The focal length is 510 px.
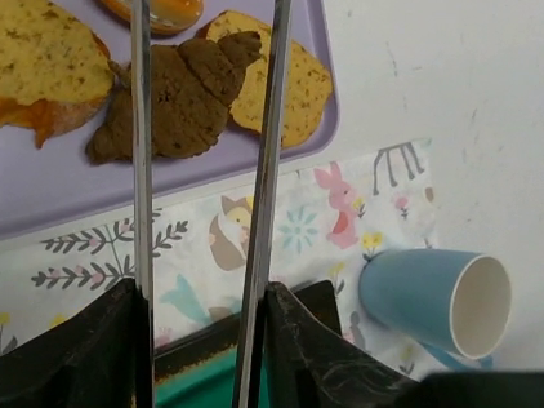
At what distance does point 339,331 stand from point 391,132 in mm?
190

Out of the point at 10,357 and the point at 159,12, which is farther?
the point at 159,12

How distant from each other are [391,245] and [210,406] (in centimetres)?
22.8

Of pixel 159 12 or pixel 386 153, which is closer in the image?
pixel 159 12

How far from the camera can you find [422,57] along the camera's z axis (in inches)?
20.04

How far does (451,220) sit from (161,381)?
13.78 inches

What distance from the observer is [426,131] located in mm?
517

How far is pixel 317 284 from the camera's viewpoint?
41.1 centimetres

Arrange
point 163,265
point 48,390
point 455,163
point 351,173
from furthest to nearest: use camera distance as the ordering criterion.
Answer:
point 455,163 > point 351,173 > point 163,265 > point 48,390

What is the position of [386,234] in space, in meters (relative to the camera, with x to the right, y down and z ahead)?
(0.106, 0.029, 0.488)

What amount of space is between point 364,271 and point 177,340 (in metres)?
0.194

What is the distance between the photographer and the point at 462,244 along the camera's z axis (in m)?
0.557

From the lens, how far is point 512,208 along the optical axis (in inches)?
23.99

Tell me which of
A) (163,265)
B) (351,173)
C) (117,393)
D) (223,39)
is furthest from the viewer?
(351,173)

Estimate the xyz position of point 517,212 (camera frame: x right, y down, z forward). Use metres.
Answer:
(0.284, 0.011, 0.617)

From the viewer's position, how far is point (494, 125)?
582 mm

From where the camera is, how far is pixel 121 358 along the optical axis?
10.7 cm

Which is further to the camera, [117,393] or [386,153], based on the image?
[386,153]

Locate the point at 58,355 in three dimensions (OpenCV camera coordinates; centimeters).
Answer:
(-3.7, 2.7, 8.4)

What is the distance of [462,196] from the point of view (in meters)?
0.554

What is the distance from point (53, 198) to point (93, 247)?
4.2cm

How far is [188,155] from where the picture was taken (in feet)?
1.047
